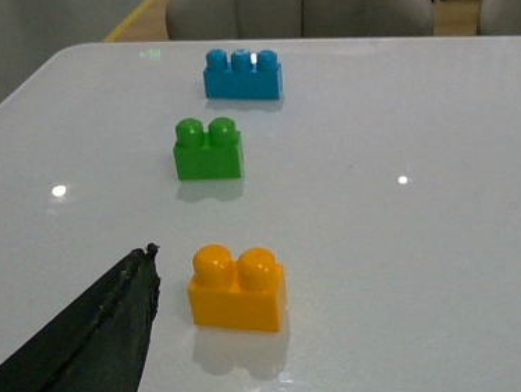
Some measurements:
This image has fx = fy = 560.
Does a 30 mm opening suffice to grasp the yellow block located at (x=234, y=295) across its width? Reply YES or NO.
NO

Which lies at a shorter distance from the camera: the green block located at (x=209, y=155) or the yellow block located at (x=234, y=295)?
the yellow block

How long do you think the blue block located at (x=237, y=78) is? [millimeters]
96 mm

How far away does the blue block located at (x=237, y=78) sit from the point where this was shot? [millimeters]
692 mm

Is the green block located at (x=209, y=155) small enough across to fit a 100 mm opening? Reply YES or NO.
YES

